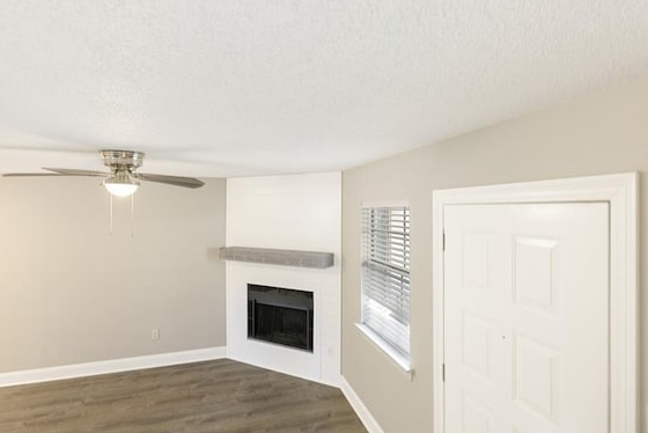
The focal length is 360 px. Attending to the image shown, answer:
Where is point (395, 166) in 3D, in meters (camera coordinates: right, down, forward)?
(0.56, -0.39, 2.76)

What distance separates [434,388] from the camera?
7.24 feet

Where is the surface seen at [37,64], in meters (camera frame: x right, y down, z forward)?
(-0.81, -0.43, 1.05)

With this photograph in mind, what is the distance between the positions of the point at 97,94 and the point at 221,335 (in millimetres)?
4114

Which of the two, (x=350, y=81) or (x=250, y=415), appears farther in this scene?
(x=250, y=415)

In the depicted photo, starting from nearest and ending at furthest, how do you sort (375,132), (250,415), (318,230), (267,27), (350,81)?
(267,27)
(350,81)
(375,132)
(250,415)
(318,230)

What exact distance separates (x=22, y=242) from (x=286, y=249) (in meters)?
2.96

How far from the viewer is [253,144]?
224cm

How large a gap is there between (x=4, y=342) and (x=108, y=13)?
5.00 metres

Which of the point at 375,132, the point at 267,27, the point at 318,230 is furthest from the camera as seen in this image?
the point at 318,230

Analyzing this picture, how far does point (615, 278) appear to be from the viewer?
3.91ft

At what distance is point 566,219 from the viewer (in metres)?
1.36

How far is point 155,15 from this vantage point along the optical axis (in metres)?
0.78

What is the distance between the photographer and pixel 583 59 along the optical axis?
0.98 meters

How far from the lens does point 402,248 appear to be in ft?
9.22

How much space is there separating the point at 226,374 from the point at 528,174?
4.07m

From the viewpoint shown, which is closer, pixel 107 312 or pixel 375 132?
pixel 375 132

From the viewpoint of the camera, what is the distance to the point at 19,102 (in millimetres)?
1407

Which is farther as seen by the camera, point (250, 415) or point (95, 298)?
point (95, 298)

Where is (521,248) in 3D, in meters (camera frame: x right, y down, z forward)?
(0.89, 0.14, 1.58)

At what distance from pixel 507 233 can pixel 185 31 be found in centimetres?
153

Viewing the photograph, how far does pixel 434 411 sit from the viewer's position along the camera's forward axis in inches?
86.8

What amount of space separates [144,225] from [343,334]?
2.80m
